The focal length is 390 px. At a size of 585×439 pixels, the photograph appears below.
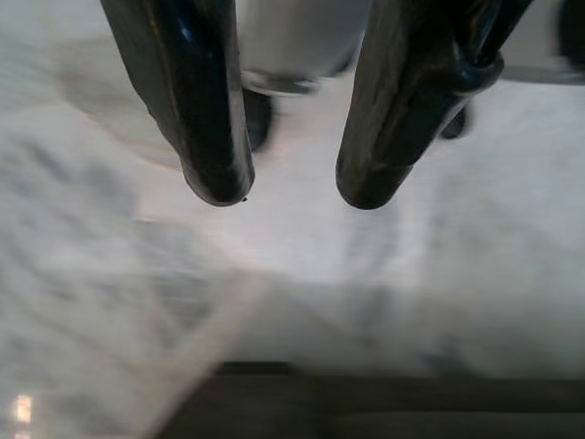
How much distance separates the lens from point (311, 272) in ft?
2.138

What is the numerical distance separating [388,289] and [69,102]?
1.968 ft

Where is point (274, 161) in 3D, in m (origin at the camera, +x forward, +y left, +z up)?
(0.614, 0.028, 0.091)

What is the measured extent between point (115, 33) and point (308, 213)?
571mm

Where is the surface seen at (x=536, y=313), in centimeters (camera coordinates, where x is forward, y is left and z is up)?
(78.6, -49.6, -19.1)

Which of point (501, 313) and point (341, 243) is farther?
point (501, 313)

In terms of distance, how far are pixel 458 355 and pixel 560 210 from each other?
351mm

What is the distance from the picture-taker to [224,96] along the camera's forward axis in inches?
2.37

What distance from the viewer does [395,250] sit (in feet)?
2.189

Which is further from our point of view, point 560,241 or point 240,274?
point 560,241

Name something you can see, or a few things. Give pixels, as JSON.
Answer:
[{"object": "sofa", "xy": [366, 415]}]

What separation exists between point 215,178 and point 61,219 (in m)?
0.623

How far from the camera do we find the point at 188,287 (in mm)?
630

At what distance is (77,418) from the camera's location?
72.0 cm

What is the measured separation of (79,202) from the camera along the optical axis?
23.53 inches

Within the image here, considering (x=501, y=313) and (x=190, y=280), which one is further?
(x=501, y=313)

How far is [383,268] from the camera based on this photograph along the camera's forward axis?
2.202ft

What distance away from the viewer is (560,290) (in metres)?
0.786
